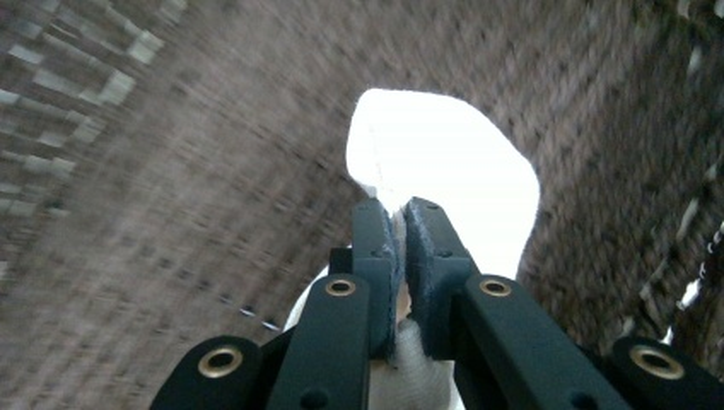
(1) Report the depth value at point (692, 33). Report lengths in cm. A rough figure will do. Number only.
Solution: 15
(2) Which sits in front relative to the camera, point (690, 219) or point (127, 357)?
Solution: point (690, 219)
(3) distance camera point (509, 221)
Report lengths in cm. A rough figure will do. Number only.
Solution: 13
(4) What's the depth to point (581, 169), in cm? A rough figure will do. Number only.
Solution: 15
(5) Figure out whether point (422, 205) or point (504, 76) is nearer the camera.
Solution: point (422, 205)
(6) What is the distance between point (692, 33) and point (422, 205), measured point to point, in cm? A rough figure will do. Number only.
Solution: 14
